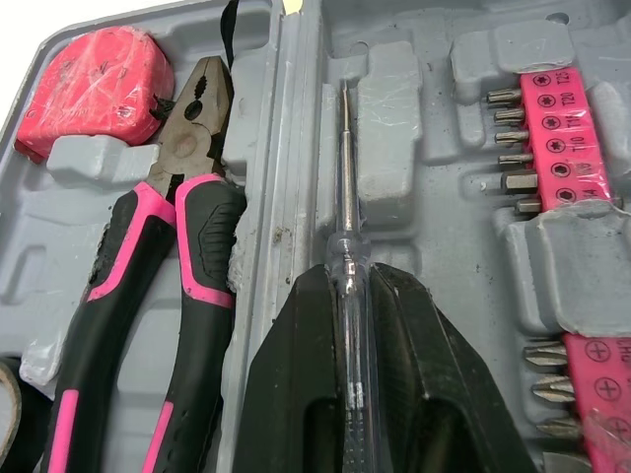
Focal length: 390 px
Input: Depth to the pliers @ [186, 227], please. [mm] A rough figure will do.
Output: 116 millimeters
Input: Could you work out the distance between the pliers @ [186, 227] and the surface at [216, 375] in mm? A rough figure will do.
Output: 44 millimeters
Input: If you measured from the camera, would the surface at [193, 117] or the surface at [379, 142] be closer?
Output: the surface at [379, 142]
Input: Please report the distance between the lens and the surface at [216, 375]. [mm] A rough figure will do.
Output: 102 millimeters
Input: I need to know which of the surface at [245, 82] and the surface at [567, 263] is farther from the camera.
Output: the surface at [245, 82]
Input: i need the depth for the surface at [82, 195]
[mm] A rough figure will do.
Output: 150 millimeters
